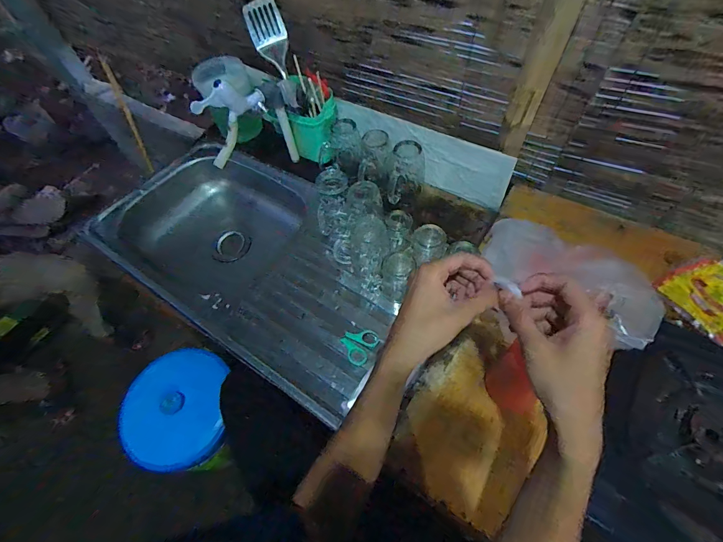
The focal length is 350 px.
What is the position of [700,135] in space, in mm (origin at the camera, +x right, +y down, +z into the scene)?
(562, -225, 575)

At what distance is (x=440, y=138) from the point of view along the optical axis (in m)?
0.722

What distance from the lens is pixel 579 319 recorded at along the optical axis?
11.46 inches

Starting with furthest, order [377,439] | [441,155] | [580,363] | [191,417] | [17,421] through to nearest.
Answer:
[17,421], [191,417], [441,155], [377,439], [580,363]

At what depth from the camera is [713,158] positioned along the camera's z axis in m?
0.589

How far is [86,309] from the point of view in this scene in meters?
1.292

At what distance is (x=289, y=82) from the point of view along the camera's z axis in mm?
835

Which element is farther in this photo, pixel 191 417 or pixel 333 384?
pixel 191 417

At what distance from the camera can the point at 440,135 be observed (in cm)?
72.3

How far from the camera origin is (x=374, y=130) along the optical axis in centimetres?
76.8

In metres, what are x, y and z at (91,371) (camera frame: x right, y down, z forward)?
(-1.114, 0.414, 1.431)

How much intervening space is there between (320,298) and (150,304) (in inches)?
44.43

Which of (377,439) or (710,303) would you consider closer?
(377,439)

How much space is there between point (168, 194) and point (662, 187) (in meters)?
1.132

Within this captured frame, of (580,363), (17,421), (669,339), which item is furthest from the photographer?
(17,421)

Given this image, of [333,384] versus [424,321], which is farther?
[333,384]

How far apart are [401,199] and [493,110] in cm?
26.7

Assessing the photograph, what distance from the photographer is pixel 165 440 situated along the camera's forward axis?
0.961 meters

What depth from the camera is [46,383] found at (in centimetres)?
130.2

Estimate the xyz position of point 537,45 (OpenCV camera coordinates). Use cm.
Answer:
(27.2, -34.9, 53.7)

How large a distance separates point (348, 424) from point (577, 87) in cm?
67.3

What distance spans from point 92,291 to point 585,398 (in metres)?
1.537

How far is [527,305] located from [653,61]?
19.12 inches
